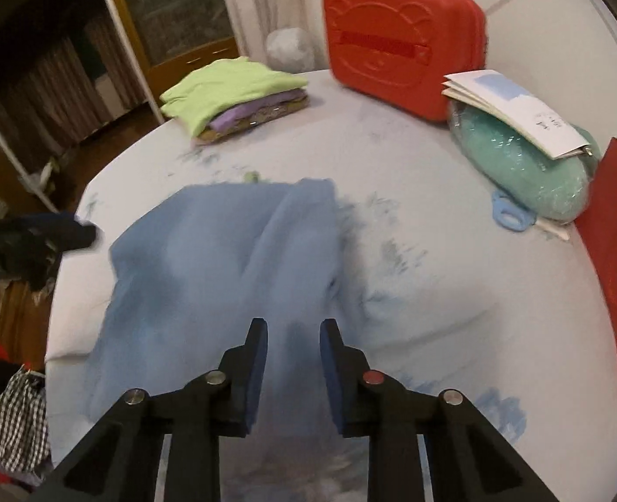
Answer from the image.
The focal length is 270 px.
In the comparison between the spot at pixel (455,395) and the blue garment at (224,257), the closer to the camera is the spot at pixel (455,395).
The spot at pixel (215,114) has a depth from the camera of 38 cm.
Looking through the camera, the spot at pixel (478,263) is about 22 cm away.
In this image, the depth of the spot at pixel (287,262) is roughly 20 cm.
The distance between the lens and the spot at pixel (330,86) is 50 cm.
From the viewpoint of this photo, the spot at pixel (319,289) is 19 cm away.
